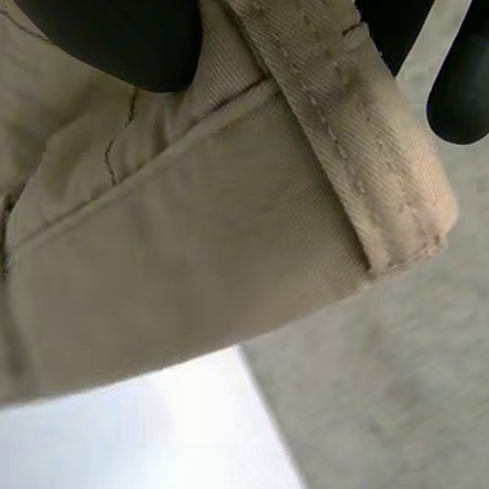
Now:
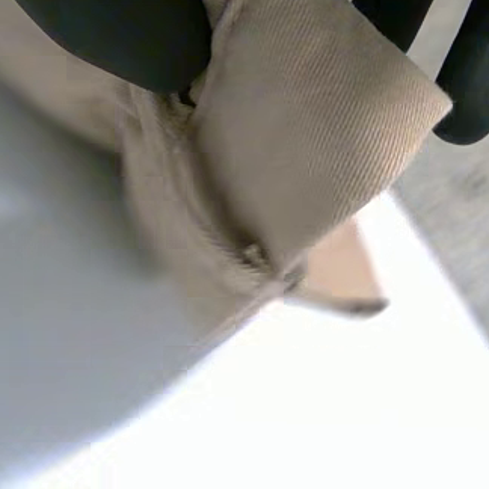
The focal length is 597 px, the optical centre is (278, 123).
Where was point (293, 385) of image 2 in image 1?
[37, 435]
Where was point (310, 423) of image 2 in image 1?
[42, 460]
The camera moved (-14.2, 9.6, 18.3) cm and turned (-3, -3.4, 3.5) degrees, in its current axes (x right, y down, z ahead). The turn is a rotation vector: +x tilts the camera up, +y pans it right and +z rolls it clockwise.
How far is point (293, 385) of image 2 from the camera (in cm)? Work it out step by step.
In image 1: (37, 435)
Lens distortion: too large to triangulate
Depth by eye ~ 26.6 cm
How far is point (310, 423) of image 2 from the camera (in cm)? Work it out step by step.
In image 1: (42, 460)
Lens distortion: too large to triangulate
Depth by eye ~ 25.9 cm
